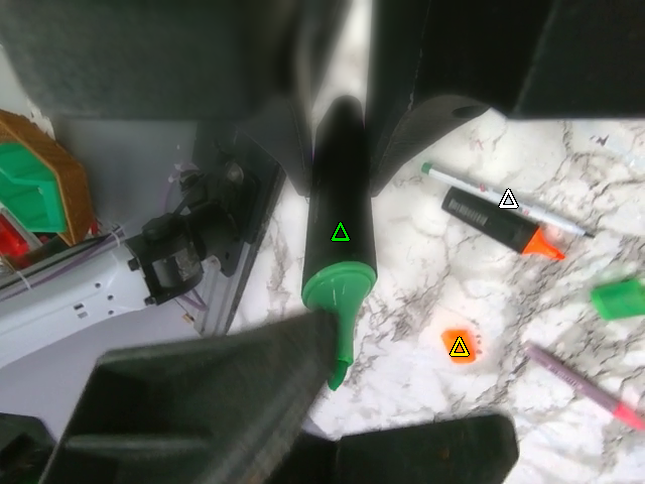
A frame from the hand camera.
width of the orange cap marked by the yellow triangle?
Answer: approx. 0.028 m
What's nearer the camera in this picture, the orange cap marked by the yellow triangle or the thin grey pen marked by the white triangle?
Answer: the thin grey pen
